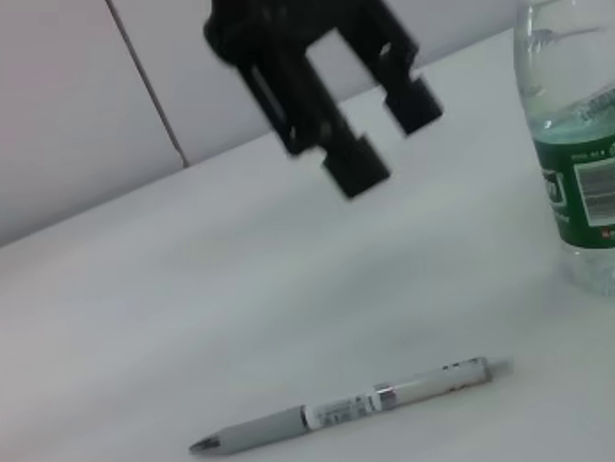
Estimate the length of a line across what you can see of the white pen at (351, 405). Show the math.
Physical span ≈ 14.9 cm
Edge pixels: (190, 451), (510, 361)
Span in pixels = √((510 - 190)² + (451 - 361)²) = 332 px
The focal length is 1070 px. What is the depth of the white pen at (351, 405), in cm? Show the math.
Depth = focal length × physical span / span in pixels = 1070 × 14.9 / 332 = 48.0 cm
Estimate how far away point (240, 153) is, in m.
0.875
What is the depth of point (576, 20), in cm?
44.8
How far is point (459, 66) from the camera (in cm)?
92.0
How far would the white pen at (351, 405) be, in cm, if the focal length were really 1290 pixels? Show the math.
Depth = focal length × physical span / span in pixels = 1290 × 14.9 / 332 = 57.9 cm
